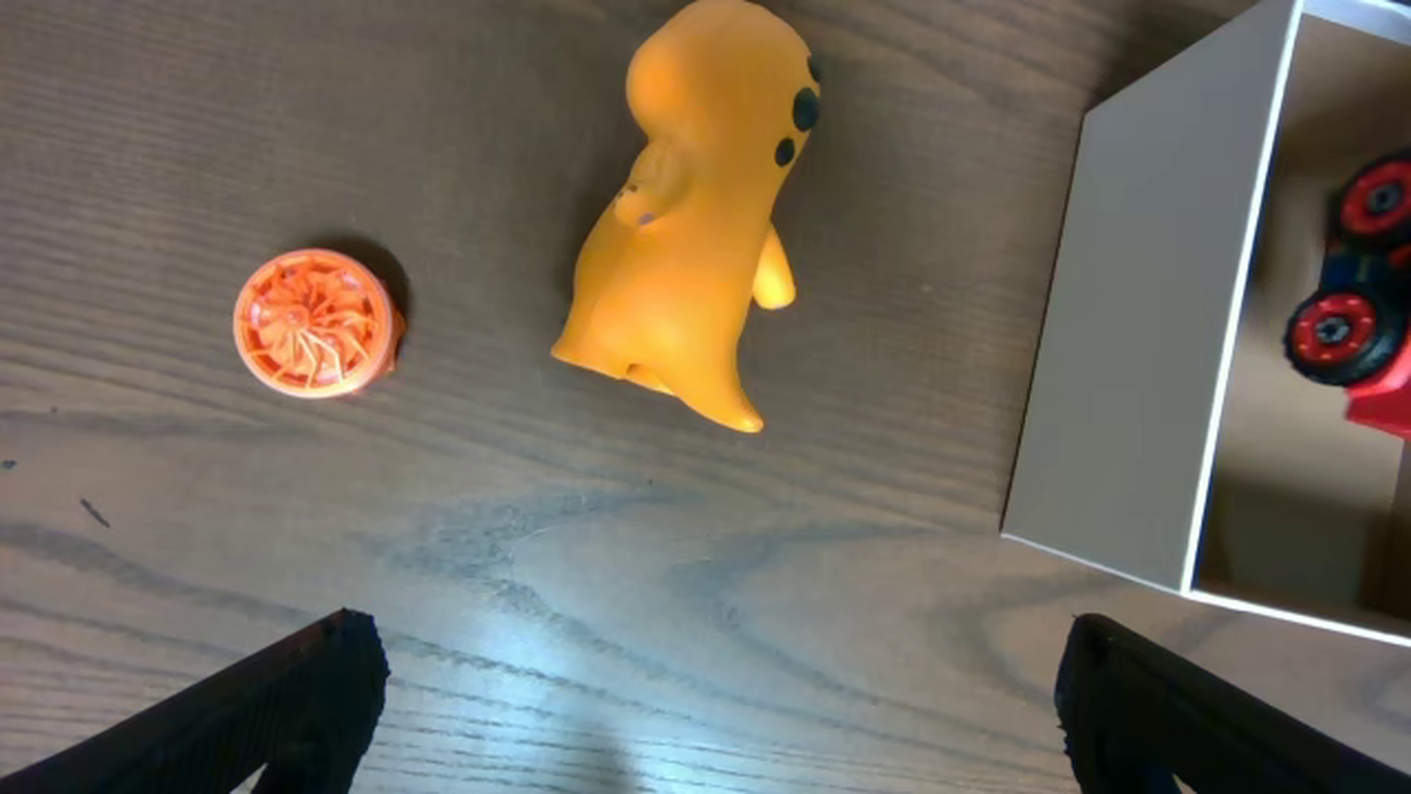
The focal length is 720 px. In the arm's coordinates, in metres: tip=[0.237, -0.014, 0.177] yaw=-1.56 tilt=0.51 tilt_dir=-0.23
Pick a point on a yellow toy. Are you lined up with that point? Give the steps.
Yellow toy: pixel (684, 252)
Where the gripper would land: (644, 502)
Offset right in the picture ≈ 0.008 m
Offset up in the picture ≈ 0.083 m
Picture right, in the arm's axes = (cos(yaw), sin(yaw)) = (cos(-1.56), sin(-1.56)) = (0.011, -1.000)
Picture up, in the arm's axes = (-sin(yaw), cos(yaw)) = (1.000, 0.011)
Move = offset right × picture right + offset up × picture up = 0.008 × (0.011, -1.000) + 0.083 × (1.000, 0.011) = (0.083, -0.007) m
Target = tip + move = (0.237, -0.014) + (0.083, -0.007) = (0.320, -0.021) m
Distance to move = √(0.083² + (-0.007)²) = 0.083 m
Lined up (within 0.02 m)? 0.083 ≥ 0.02, so no
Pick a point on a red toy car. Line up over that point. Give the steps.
Red toy car: pixel (1345, 338)
Where the gripper would land: (644, 502)
Offset right in the picture ≈ 0.228 m
Offset up in the picture ≈ 0.062 m
Picture right, in the arm's axes = (cos(yaw), sin(yaw)) = (cos(-1.56), sin(-1.56)) = (0.011, -1.000)
Picture up, in the arm's axes = (-sin(yaw), cos(yaw)) = (1.000, 0.011)
Move = offset right × picture right + offset up × picture up = 0.228 × (0.011, -1.000) + 0.062 × (1.000, 0.011) = (0.065, -0.227) m
Target = tip + move = (0.237, -0.014) + (0.065, -0.227) = (0.302, -0.241) m
Distance to move = √(0.065² + (-0.227)²) = 0.236 m
Lined up before moving (within 0.02 m)? 0.236 ≥ 0.02, so no
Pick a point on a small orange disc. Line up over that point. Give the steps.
Small orange disc: pixel (320, 327)
Where the gripper would land: (644, 502)
Offset right in the picture ≈ -0.113 m
Offset up in the picture ≈ 0.062 m
Picture right, in the arm's axes = (cos(yaw), sin(yaw)) = (cos(-1.56), sin(-1.56)) = (0.011, -1.000)
Picture up, in the arm's axes = (-sin(yaw), cos(yaw)) = (1.000, 0.011)
Move = offset right × picture right + offset up × picture up = -0.113 × (0.011, -1.000) + 0.062 × (1.000, 0.011) = (0.061, 0.114) m
Target = tip + move = (0.237, -0.014) + (0.061, 0.114) = (0.298, 0.100) m
Distance to move = √(0.061² + 0.114²) = 0.129 m
Lined up before moving (within 0.02 m)? 0.129 ≥ 0.02, so no
